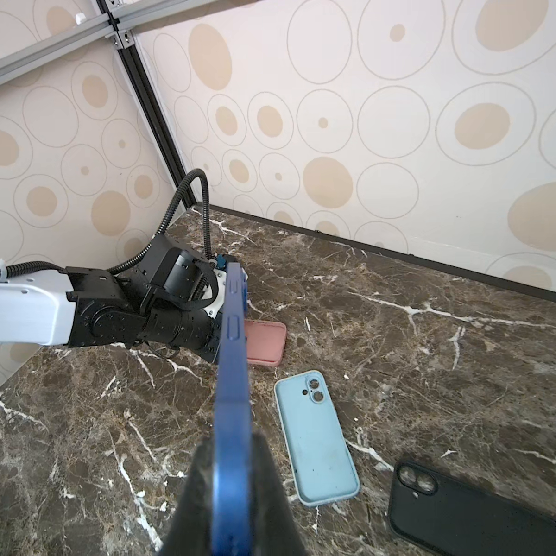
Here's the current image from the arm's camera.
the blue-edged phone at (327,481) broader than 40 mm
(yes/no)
Yes.
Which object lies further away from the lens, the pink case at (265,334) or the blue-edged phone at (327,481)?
The pink case.
